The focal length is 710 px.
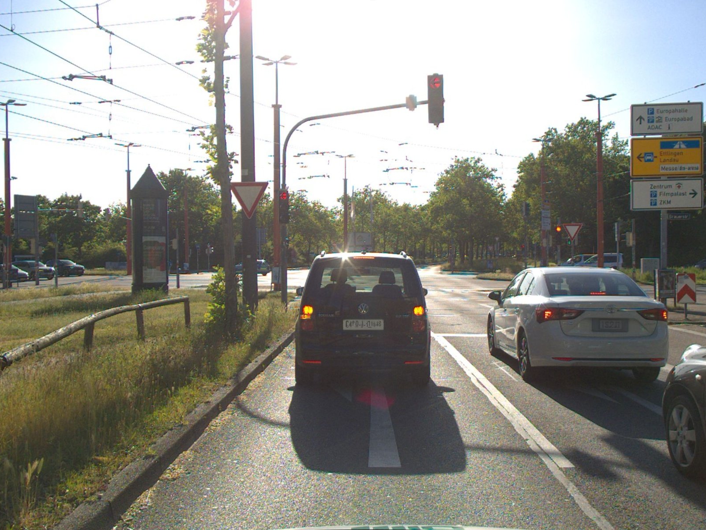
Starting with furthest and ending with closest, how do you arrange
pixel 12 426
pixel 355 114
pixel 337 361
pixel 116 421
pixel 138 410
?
pixel 355 114 → pixel 337 361 → pixel 138 410 → pixel 116 421 → pixel 12 426

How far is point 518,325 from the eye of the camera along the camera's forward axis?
396 inches

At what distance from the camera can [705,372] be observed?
16.6ft

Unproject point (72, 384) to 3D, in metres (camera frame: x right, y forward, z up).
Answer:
(-2.36, 6.05, -0.95)

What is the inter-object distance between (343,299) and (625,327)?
11.3ft

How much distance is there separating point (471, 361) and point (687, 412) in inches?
222

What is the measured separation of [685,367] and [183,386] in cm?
504

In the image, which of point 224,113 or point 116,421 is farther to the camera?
point 224,113

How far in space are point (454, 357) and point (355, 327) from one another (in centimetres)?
350

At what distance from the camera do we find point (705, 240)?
70962mm

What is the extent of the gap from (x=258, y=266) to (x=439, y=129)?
51.0 m

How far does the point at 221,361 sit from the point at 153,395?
251cm

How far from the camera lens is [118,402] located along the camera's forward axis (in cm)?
662

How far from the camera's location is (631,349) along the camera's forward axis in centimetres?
853

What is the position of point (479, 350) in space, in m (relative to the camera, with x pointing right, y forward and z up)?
(2.24, 12.58, -1.45)

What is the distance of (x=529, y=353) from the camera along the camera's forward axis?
9.45 meters

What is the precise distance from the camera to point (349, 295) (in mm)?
10168

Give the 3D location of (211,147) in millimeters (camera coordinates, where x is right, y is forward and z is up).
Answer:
(-2530, 12794, 2007)

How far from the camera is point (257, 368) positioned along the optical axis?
375 inches

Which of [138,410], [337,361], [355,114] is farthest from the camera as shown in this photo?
[355,114]

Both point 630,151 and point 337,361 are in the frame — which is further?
point 630,151

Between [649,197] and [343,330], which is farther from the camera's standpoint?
[649,197]

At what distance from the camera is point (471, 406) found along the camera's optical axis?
766cm
